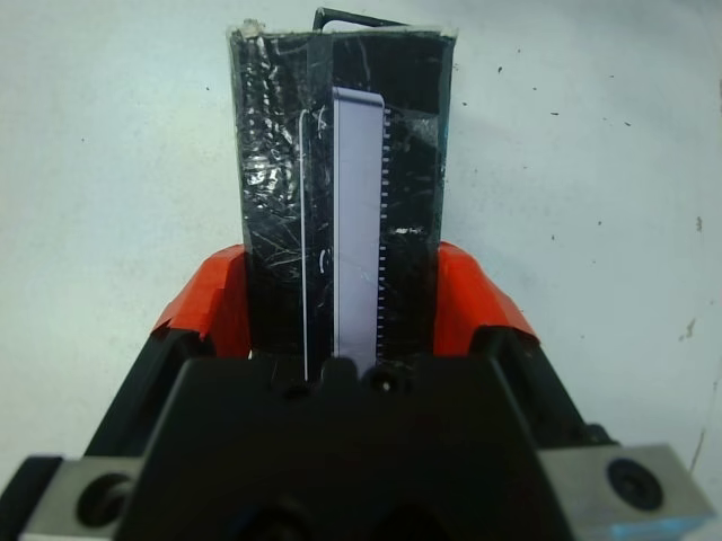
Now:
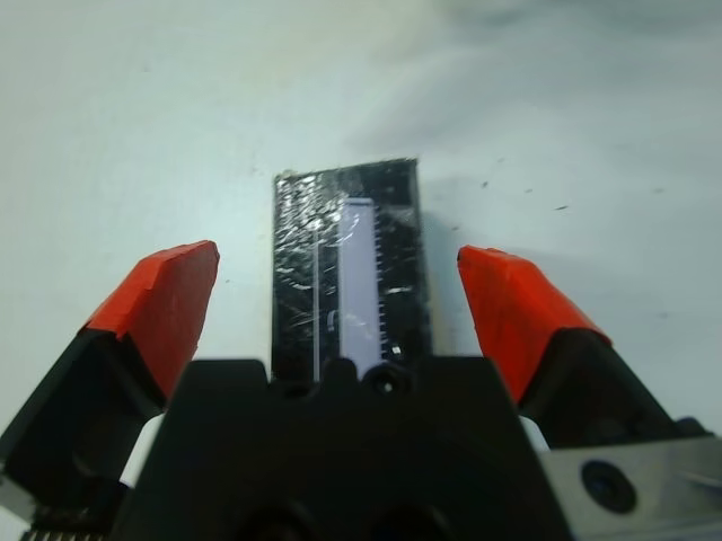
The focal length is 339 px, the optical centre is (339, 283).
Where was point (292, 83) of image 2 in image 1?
out of view
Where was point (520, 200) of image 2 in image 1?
[524, 95]
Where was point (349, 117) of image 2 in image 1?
out of view
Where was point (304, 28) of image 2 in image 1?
out of view
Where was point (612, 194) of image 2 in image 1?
[594, 114]
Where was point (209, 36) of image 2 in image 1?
out of view
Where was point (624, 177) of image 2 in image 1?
[607, 103]
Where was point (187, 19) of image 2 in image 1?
out of view
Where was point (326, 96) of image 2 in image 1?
out of view
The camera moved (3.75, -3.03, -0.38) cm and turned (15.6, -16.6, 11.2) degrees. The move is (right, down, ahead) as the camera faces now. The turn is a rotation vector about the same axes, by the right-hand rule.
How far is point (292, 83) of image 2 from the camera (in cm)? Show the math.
Match in image 1: out of view, so can't triangulate
Depth by eye ≈ 22.1 cm
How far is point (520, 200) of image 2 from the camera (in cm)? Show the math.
Match in image 1: (524, 95)
Lens distortion: small
Corrected for the turn = (524, 95) rotated by (-15.6, 16.6, -11.2) degrees = (603, 135)
Parallax in x = 603 − 520 = 83 px
Pixels from centre = 603 − 339 = 264 px
Depth = (focal length × move right − pixels from centre × move ahead) / parallax = (339 × 3.75 − 264 × (-0.38)) / 83 = (1271.25 − (-100.32)) / 83 = 1371.57 / 83 = 16.5 cm
